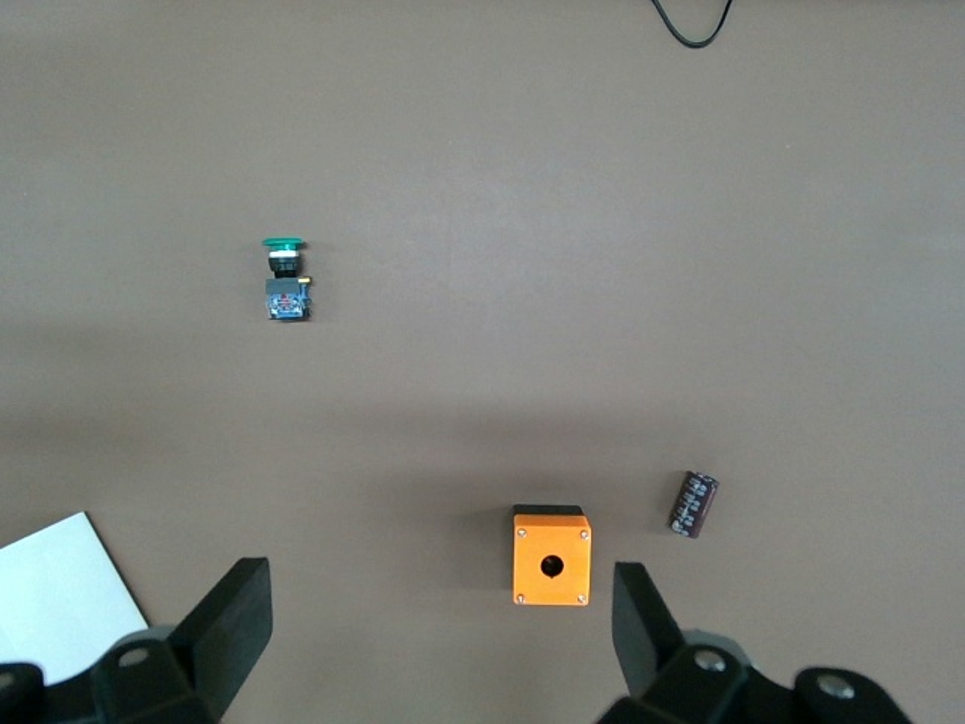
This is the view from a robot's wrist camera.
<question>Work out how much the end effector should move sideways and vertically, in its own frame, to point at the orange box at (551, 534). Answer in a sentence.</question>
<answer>Shift 7.5 cm to the right and 14.5 cm down.</answer>
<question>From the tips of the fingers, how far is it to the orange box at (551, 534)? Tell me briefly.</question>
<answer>About 40.7 cm.</answer>
